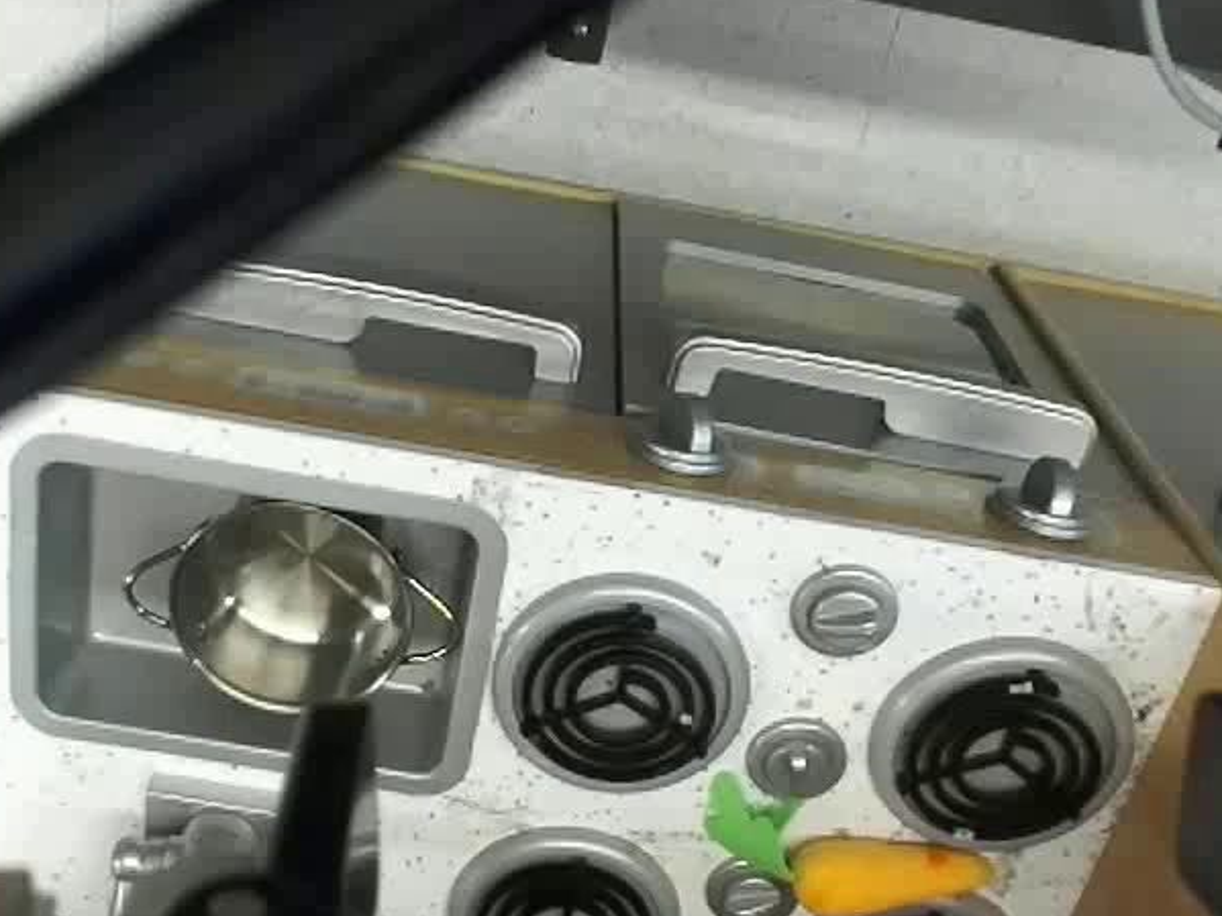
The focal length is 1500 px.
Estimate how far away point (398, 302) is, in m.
0.848
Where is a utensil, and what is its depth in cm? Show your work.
Pixel: (288, 592)
Opposite edges: (203, 525), (377, 688)
Apparent size = √((377 - 203)² + (688 - 525)²) = 238 px
Actual size ≈ 12.5 cm
Distance = focal length × actual size / apparent size = 1500 × 12.5 / 238 = 78.8 cm
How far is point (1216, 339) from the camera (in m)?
1.128
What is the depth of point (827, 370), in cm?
83.9
